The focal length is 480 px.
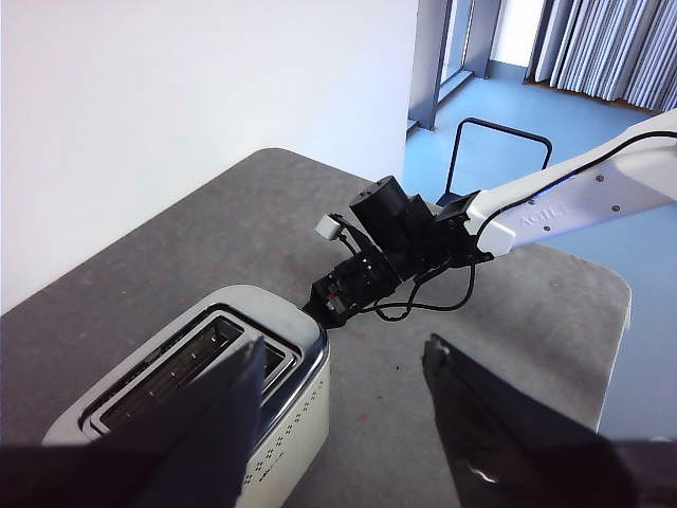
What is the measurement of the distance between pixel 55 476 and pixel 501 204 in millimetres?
508

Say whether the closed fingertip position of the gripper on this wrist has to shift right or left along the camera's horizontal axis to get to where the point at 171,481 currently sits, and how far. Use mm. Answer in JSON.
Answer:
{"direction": "left", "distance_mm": 27}

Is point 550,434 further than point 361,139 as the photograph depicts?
No

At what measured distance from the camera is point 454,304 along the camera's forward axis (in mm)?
753

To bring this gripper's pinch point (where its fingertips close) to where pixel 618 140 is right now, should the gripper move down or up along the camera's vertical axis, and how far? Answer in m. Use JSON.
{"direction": "up", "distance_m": 0.130}

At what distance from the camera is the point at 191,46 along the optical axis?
82.3 centimetres

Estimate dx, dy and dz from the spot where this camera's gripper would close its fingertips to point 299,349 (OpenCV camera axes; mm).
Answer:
(-45, 65, 332)

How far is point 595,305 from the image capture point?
75.6 cm

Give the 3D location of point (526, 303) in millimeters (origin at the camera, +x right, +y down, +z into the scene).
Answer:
(282, 76, 756)

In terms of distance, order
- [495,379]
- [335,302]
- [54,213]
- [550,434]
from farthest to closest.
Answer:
1. [54,213]
2. [335,302]
3. [495,379]
4. [550,434]

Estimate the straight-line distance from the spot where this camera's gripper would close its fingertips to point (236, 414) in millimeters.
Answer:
40

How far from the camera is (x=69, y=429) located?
0.402 meters

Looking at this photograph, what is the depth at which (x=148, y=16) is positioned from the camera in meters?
0.732

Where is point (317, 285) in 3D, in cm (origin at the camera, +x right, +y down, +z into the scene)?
(-3.8, 4.1, 64.3)

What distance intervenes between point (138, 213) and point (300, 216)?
291 millimetres

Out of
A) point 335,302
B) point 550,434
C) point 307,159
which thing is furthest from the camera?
point 307,159

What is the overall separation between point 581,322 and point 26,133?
832 millimetres

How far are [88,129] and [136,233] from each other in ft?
0.675

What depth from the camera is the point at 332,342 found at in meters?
0.694

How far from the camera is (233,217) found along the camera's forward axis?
90.5 cm

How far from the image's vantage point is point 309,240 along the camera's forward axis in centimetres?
85.9

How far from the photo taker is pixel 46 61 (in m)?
0.632

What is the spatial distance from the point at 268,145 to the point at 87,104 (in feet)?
1.508

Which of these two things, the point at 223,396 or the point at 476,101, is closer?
the point at 223,396

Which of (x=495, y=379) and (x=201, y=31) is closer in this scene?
(x=495, y=379)

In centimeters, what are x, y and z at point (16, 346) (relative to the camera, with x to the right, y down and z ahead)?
(-46.2, 12.9, 67.5)

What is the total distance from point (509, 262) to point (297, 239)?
0.371 metres
